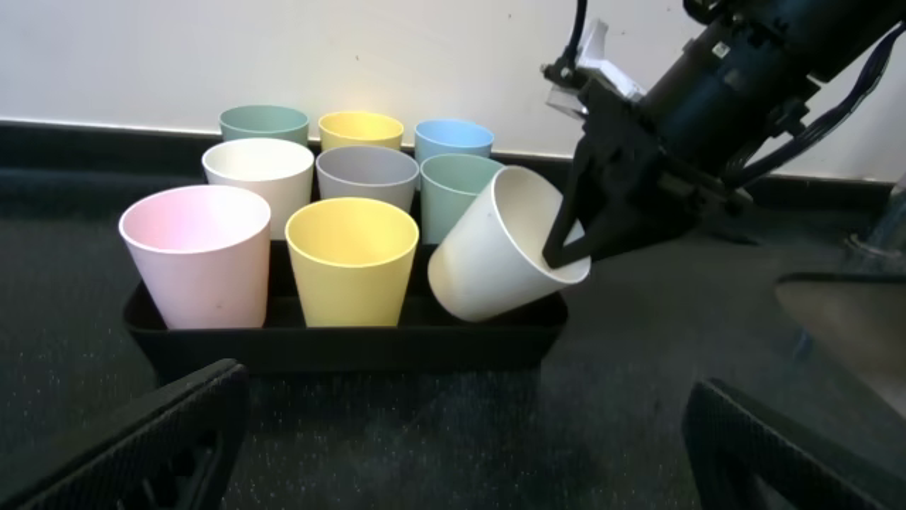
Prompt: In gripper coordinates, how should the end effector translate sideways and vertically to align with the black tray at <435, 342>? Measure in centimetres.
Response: left by 1.5 cm / down by 9.4 cm

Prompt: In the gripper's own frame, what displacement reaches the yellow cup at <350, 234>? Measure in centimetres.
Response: left by 7.3 cm / down by 4.6 cm / forward by 19.8 cm

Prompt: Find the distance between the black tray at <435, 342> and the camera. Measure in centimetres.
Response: 27.4 cm

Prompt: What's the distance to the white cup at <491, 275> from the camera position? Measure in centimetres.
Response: 25.1 cm

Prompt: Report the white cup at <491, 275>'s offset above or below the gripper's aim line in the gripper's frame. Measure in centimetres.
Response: down by 4.7 cm

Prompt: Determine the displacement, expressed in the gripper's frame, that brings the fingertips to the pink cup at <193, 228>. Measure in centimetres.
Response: left by 16.1 cm / down by 3.3 cm / forward by 17.1 cm

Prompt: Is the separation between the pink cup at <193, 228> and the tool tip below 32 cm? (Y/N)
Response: Y

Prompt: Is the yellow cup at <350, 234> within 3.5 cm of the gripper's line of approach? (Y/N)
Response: N

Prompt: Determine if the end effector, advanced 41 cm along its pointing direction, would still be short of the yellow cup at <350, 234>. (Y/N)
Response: N

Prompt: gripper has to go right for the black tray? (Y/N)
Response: N

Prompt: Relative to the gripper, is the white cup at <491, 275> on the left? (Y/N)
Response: N

